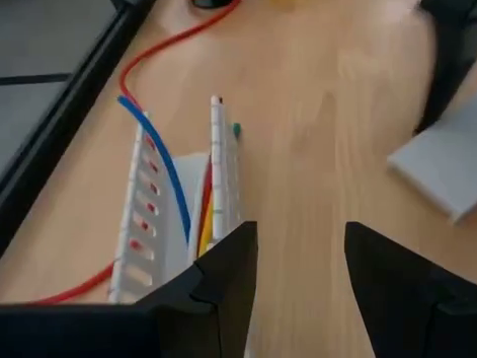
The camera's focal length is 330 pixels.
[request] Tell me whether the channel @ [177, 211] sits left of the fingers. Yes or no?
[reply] yes
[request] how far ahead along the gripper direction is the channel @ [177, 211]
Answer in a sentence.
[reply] Measured along the approach axis, the fingertips are short of the channel @ [177, 211] by 9.7 cm.
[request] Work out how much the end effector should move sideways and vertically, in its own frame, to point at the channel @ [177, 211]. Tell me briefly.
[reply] Move 7.4 cm to the left and 3.8 cm down.
